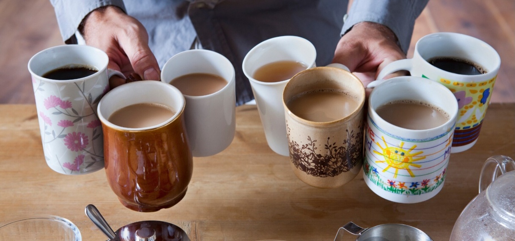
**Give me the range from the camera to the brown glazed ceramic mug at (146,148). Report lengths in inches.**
24.7 in

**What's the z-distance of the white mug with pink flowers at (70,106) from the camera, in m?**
0.647 m

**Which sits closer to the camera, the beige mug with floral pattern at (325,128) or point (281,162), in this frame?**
the beige mug with floral pattern at (325,128)

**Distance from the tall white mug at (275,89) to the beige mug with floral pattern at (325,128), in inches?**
2.9 in

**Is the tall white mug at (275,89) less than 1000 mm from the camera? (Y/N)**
Y

